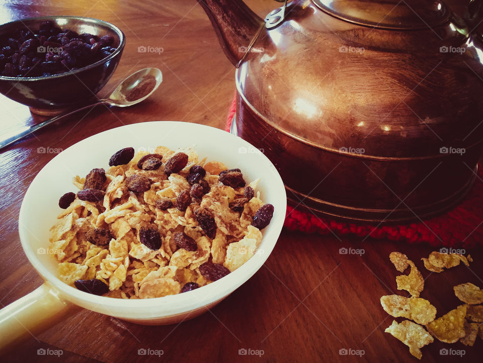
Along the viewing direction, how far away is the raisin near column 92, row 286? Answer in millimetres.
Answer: 184 millimetres.
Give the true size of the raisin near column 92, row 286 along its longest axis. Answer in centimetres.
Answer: 1.5 centimetres.
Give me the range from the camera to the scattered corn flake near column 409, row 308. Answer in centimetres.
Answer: 22.2 centimetres.
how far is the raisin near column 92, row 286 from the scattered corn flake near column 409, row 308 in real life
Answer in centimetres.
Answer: 15.3 centimetres.
